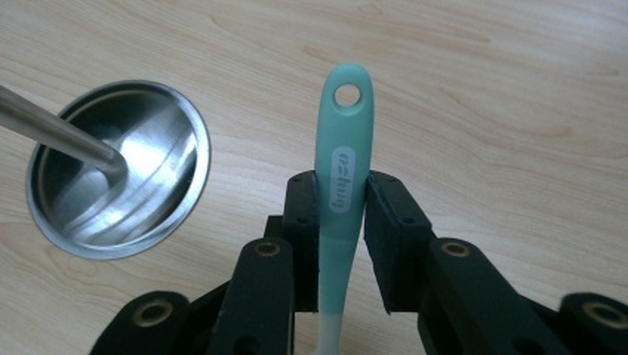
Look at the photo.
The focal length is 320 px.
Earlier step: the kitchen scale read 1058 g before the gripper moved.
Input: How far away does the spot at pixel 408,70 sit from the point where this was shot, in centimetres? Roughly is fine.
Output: 26 cm
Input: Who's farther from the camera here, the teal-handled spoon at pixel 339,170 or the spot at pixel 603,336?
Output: the teal-handled spoon at pixel 339,170
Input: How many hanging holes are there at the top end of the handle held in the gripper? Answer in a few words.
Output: Just one hole.
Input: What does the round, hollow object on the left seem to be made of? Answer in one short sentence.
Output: It seems to be made of shiny metal.
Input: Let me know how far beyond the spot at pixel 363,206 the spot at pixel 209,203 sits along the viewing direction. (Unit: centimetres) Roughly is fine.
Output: 13 cm
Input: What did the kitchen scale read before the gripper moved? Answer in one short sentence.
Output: The kitchen scale read 1058 g.
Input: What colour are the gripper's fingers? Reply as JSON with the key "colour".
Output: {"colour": "black"}
